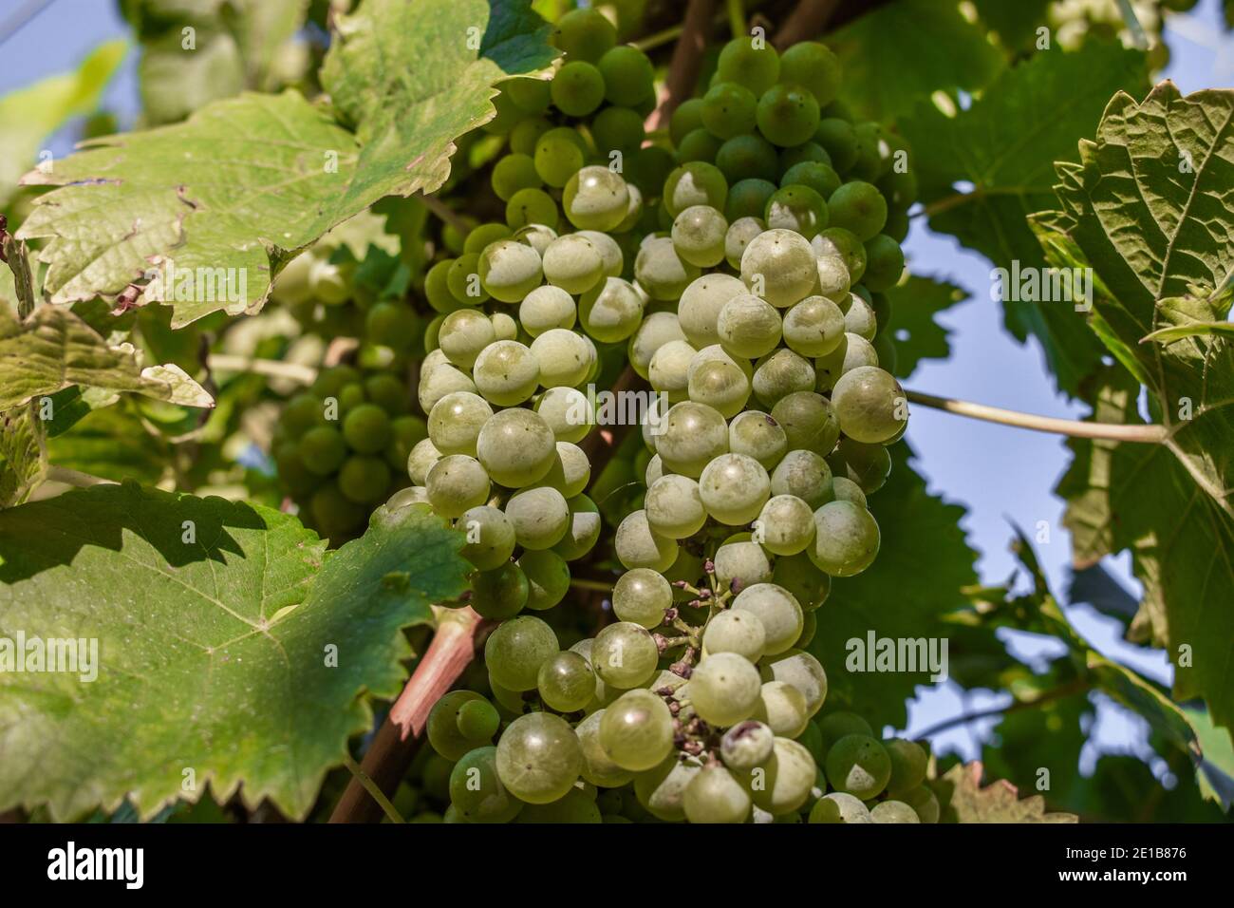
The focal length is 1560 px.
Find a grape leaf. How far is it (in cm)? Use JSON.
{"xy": [1019, 177], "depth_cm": 40.1}
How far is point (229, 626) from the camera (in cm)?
28.7
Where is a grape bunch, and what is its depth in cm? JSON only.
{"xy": [712, 450], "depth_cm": 28.6}
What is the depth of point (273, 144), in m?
0.349
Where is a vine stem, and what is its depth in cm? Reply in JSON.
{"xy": [1043, 420], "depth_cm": 34.3}
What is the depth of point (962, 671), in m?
0.494
